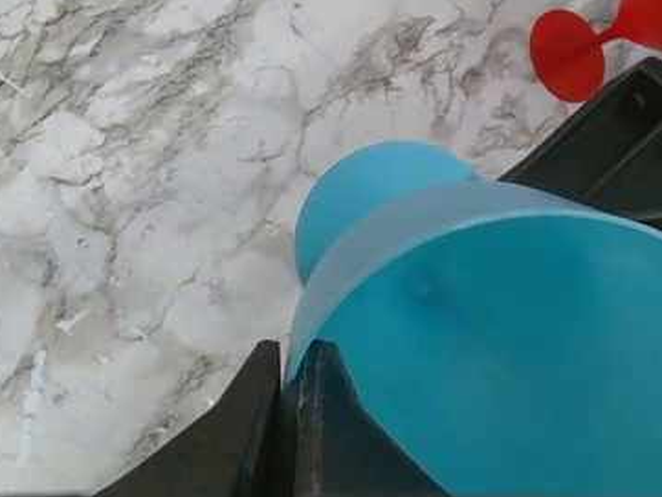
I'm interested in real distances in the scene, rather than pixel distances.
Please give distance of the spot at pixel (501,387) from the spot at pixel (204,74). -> Approximately 0.343m
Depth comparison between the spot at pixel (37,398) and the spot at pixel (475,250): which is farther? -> The spot at pixel (37,398)
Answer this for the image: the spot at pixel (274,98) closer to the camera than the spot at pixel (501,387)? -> No
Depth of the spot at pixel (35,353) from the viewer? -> Approximately 0.412m
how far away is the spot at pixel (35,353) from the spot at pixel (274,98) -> Approximately 0.207m
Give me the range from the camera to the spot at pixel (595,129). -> Approximately 0.274m
